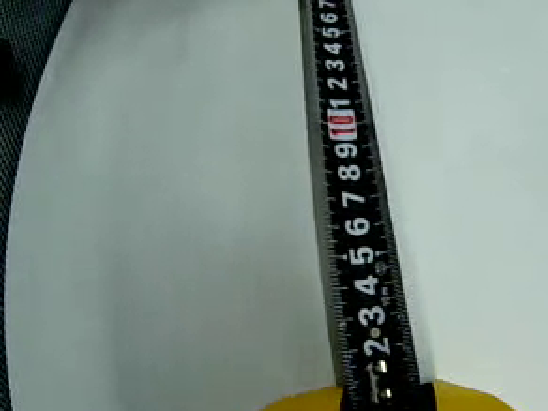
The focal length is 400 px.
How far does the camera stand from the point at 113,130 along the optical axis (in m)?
0.186

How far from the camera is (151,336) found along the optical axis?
151 millimetres

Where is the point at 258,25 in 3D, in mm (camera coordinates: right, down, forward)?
(-12, -85, 178)

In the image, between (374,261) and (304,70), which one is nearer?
(374,261)

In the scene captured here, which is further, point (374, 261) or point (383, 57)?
point (383, 57)

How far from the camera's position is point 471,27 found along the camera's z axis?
147 millimetres

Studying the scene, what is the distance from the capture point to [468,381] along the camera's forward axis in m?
0.113

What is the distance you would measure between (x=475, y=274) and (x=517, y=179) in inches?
1.56

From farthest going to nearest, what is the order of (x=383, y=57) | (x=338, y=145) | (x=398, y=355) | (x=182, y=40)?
(x=182, y=40) > (x=383, y=57) > (x=338, y=145) > (x=398, y=355)

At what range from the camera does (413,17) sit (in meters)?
0.156

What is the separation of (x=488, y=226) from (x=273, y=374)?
0.094m

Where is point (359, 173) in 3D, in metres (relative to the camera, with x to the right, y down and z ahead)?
(0.028, -0.010, 0.127)

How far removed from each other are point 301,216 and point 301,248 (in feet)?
0.038

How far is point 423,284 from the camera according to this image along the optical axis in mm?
126

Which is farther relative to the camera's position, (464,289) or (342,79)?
(342,79)

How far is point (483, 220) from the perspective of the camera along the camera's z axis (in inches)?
4.93

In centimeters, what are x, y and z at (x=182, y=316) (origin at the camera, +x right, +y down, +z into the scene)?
(-3.7, 4.2, 14.9)

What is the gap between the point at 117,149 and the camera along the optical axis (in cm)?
18.1

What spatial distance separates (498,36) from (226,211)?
0.138 metres

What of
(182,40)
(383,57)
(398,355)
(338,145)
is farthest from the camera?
(182,40)

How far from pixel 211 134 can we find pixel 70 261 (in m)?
0.092

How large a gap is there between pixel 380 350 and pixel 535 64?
133mm

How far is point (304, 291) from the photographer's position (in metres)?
0.138
